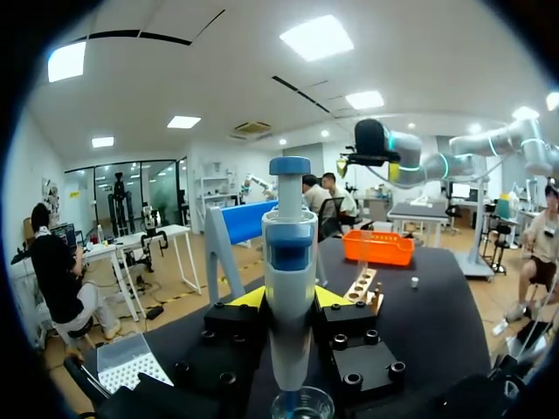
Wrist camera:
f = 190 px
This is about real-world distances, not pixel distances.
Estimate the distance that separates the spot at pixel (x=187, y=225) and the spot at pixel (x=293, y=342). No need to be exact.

Roughly 6410 millimetres.

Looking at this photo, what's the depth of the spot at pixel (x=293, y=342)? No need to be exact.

Roughly 107 millimetres from the viewpoint.

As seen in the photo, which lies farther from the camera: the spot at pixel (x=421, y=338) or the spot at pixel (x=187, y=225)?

It's the spot at pixel (x=187, y=225).

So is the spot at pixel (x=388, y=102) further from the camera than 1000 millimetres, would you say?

yes

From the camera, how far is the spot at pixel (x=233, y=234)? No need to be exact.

It's about 321 millimetres away.

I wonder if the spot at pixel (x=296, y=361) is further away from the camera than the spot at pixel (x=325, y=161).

no

